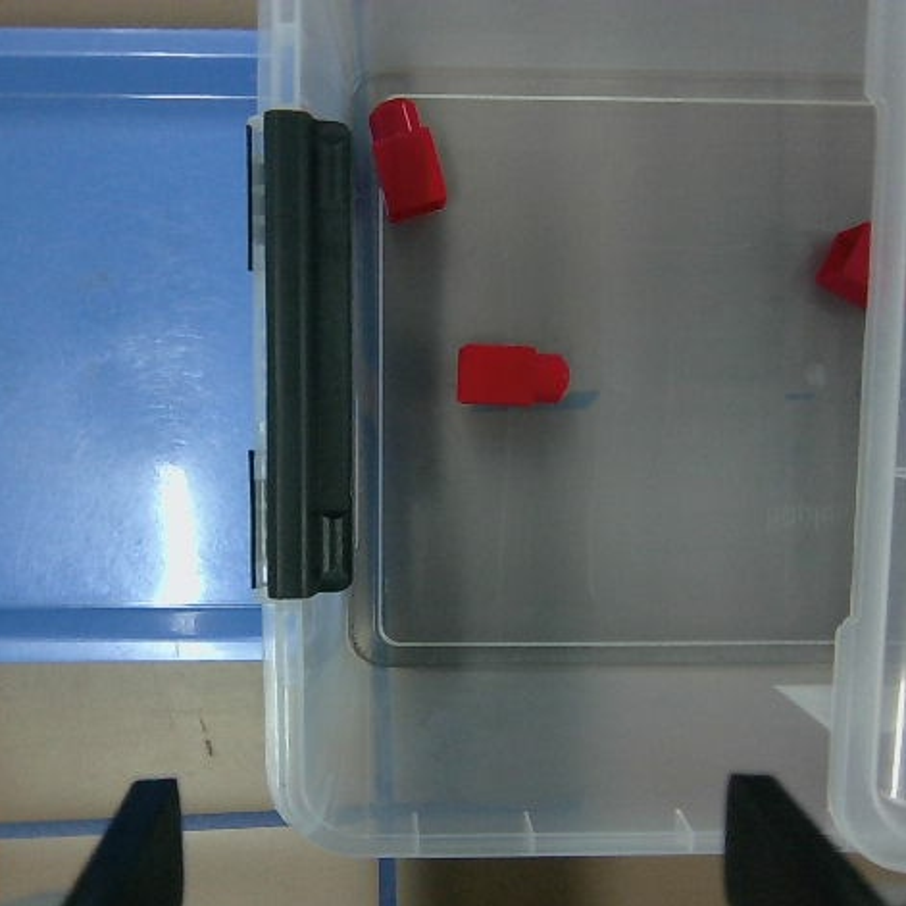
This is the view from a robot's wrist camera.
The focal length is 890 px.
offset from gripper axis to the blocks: 2 inches to the right / 3 inches up
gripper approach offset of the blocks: 12 inches
